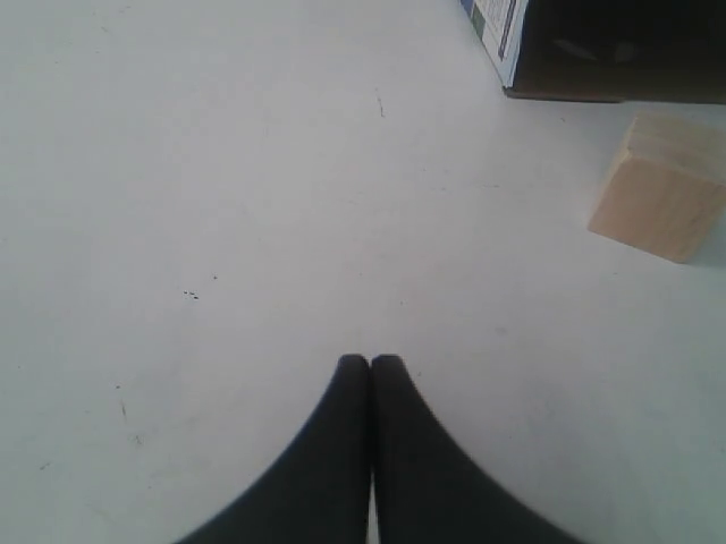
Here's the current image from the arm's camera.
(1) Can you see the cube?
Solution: Yes.
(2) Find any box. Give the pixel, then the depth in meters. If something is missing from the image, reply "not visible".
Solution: [613, 47], 0.523 m
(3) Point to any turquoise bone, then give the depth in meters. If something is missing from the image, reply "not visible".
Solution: not visible
